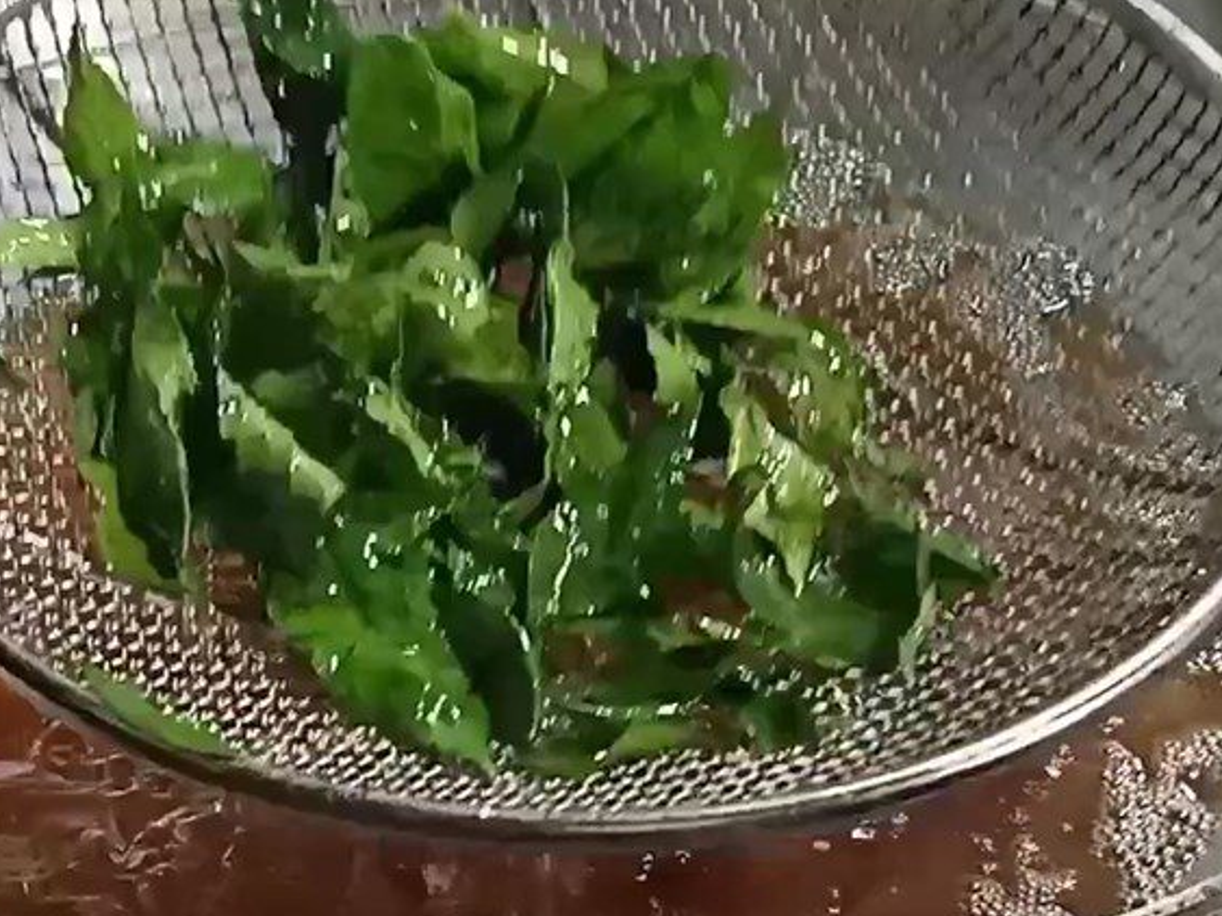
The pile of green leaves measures 192 millimetres across.
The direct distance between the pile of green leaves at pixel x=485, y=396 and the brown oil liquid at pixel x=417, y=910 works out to 100 millimetres.
